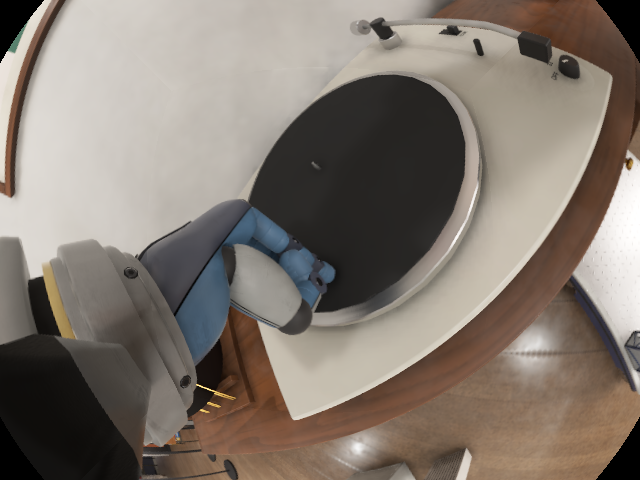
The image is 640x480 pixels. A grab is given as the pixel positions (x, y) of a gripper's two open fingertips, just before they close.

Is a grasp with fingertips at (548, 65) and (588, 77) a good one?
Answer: Yes

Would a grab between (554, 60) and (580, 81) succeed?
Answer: Yes

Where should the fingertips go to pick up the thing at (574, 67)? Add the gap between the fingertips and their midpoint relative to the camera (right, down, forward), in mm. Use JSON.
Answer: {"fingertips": [[547, 63], [589, 78]], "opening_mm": 45, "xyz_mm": [218, -149, 55]}

